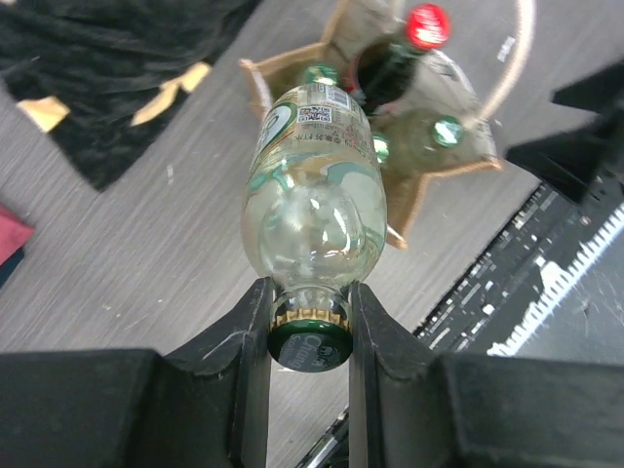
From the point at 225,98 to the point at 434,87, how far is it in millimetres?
242

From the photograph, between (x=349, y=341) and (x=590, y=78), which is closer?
(x=349, y=341)

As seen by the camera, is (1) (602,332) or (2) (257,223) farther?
(1) (602,332)

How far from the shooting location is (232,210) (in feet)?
1.568

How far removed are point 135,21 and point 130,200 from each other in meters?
0.202

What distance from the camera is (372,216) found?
15.5 centimetres

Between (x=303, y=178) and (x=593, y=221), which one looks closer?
(x=303, y=178)

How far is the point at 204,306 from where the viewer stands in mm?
491

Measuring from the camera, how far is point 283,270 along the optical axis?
138 mm

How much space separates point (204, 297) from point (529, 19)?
433 millimetres

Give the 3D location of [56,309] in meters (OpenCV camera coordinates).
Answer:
(-0.322, 0.092, 0.475)

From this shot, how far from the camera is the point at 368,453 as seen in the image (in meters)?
0.076

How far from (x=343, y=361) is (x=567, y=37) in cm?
57.6

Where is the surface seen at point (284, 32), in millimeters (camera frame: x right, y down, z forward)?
(-34, -244, 454)

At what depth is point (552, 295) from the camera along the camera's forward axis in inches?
20.80

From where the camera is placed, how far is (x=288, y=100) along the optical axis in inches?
7.78

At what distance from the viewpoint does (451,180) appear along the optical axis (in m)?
0.498

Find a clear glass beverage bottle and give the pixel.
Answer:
[315, 190]
